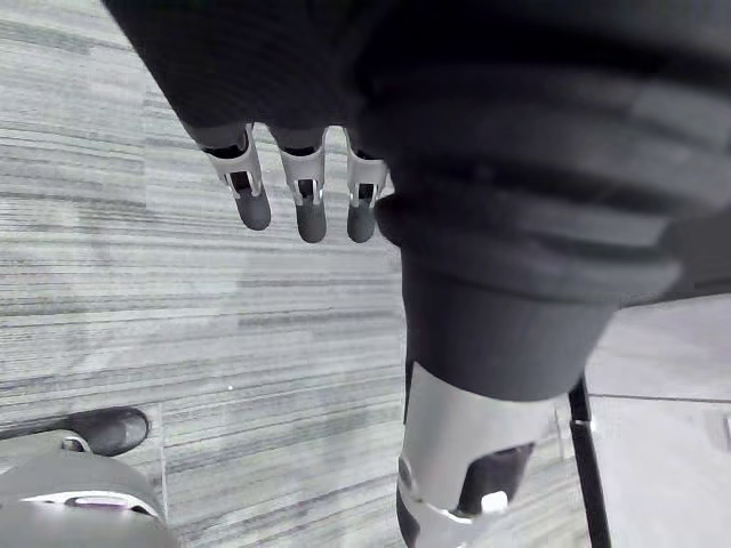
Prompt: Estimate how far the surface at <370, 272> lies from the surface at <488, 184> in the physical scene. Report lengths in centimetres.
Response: 68.2 centimeters

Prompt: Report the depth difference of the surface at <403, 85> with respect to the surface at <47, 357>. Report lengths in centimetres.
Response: -41.5 centimeters

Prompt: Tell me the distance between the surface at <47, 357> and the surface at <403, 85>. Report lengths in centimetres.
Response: 62.3 centimeters

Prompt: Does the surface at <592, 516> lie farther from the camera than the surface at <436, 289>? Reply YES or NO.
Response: YES

